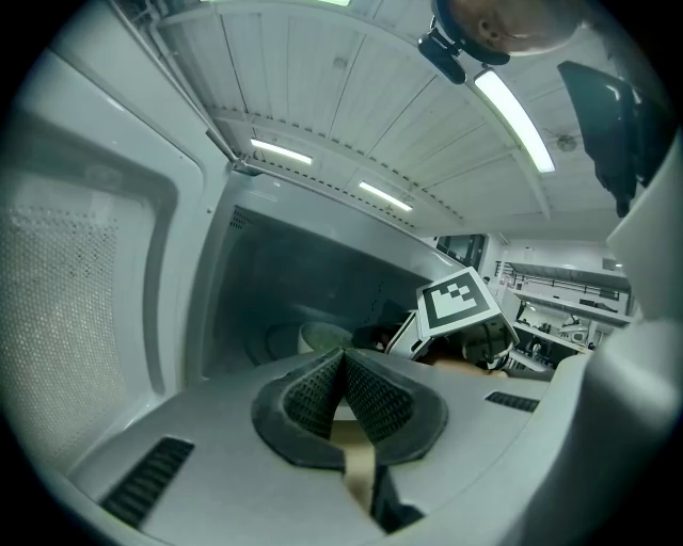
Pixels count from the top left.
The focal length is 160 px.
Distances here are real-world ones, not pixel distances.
How much distance lies between pixel (432, 189) and pixel (264, 159), point to point?
~3.99 m
What depth would a depth sensor at the camera report for pixel (282, 148)?
Close to 2.28 m.
Tell me how far into the scene pixel (432, 189) sits, measured from the camera.
About 2.63 m from the camera.
how far away is pixel (282, 148) from pixel (421, 172)
I'd say 2.39 m.
When you look at this photo, can you tell me which of the two, pixel (450, 177) or pixel (264, 159), is positioned farther away from the camera that took it?
Probably pixel (264, 159).
I want the one farther from the camera, pixel (421, 172) or pixel (416, 188).
Pixel (416, 188), I'd say.
Tell me how far it is between pixel (416, 188) and pixel (358, 135).
Best guess: 1.47 m.
